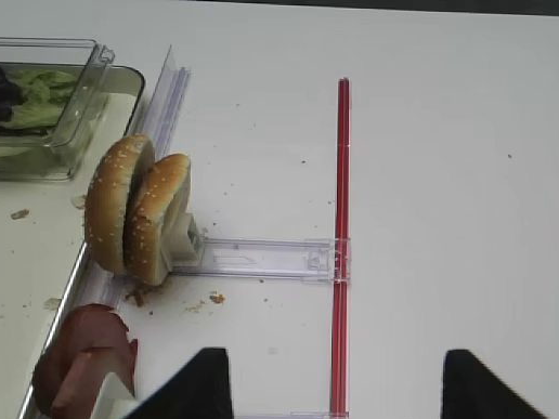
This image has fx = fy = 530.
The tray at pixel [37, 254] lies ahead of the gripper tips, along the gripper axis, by 0.272 m.
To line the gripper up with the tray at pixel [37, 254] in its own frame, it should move 0.224 m to the left and 0.081 m down.
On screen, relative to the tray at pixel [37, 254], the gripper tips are lower.
